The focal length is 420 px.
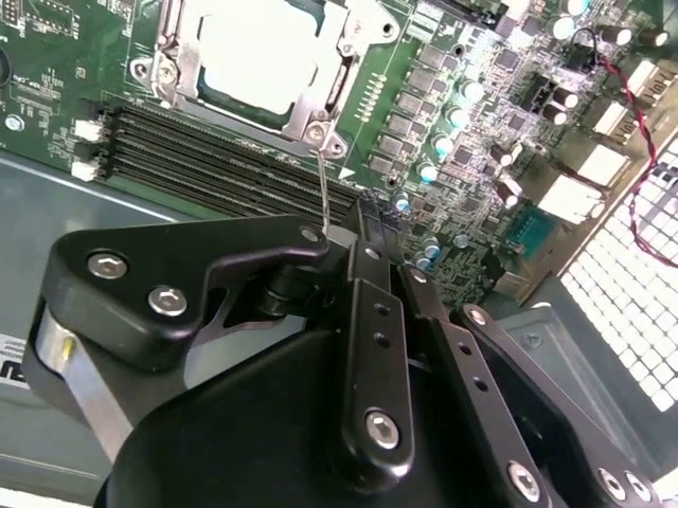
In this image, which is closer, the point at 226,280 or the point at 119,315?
the point at 119,315

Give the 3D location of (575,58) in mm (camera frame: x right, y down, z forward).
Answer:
(101, -82, 176)

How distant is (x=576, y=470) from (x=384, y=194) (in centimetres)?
15.5

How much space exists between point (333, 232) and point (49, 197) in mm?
148

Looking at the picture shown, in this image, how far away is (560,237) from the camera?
0.20 metres

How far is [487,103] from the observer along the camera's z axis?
0.19m

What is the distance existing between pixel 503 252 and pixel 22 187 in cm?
24.1

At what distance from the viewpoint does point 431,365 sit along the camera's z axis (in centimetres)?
9.1

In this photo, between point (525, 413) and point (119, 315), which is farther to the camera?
point (525, 413)

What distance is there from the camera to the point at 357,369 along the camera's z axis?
71 mm

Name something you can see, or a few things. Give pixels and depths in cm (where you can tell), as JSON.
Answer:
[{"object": "cpu cover", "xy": [175, 54], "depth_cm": 17.7}, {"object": "thin wire locking lever", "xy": [323, 180]}]

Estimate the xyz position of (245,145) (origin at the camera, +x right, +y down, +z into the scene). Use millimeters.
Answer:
(-44, -51, 201)

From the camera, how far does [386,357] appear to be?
3.06 inches

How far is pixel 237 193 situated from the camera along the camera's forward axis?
8.41 inches

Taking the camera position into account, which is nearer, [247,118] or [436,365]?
[436,365]

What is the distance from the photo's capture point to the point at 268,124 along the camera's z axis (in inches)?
7.59

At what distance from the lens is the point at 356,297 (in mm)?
92

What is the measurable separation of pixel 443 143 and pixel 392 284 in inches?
3.86
